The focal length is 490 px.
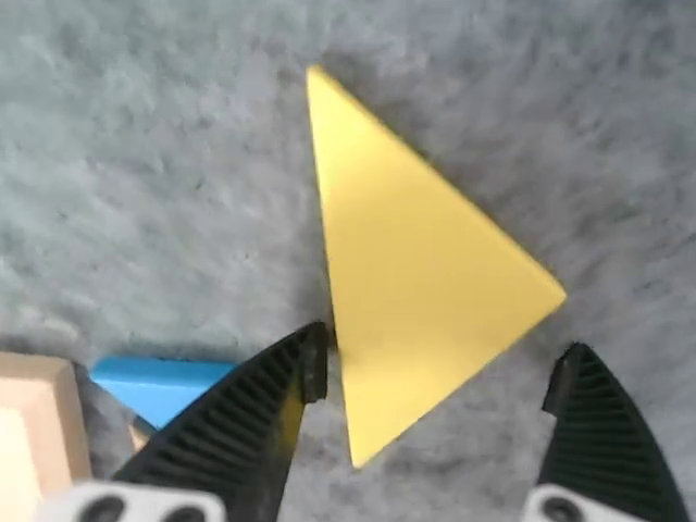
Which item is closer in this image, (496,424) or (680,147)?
(680,147)

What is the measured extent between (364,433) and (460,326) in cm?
3.8

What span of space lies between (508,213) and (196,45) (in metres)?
0.072

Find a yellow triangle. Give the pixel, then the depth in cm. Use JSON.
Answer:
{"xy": [419, 273], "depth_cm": 10.6}

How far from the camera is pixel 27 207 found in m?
0.108

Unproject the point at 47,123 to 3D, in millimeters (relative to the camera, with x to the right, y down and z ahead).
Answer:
(-64, -28, 100)

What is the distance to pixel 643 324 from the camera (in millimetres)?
118

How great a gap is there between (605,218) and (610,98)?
25 millimetres

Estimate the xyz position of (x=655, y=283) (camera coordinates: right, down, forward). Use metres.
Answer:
(0.068, 0.005, 0.113)

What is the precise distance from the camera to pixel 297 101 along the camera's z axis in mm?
98

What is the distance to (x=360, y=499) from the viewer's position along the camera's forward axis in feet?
0.464

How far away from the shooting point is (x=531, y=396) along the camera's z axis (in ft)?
0.414

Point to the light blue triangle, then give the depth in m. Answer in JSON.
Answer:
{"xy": [164, 385], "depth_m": 0.117}

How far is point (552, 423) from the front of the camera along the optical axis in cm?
13.0

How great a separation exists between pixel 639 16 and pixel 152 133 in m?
0.097

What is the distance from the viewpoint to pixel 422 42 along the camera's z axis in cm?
9.4

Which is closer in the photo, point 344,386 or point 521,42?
point 521,42

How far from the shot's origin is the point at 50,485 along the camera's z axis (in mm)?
129

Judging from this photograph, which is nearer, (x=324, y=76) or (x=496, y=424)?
(x=324, y=76)
